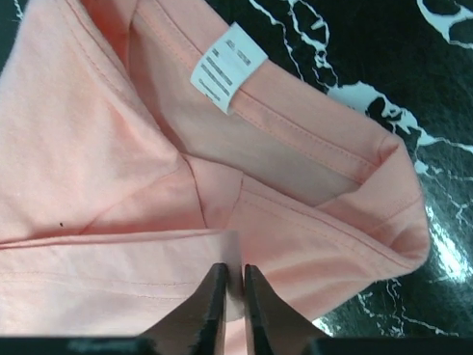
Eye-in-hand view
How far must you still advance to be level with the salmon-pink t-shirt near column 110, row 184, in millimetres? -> Around 64 mm forward.
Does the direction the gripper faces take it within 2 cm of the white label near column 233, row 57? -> no
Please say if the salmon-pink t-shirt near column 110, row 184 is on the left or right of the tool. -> Left, no doubt.
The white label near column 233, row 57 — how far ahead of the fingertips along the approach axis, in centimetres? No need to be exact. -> Approx. 9 cm.
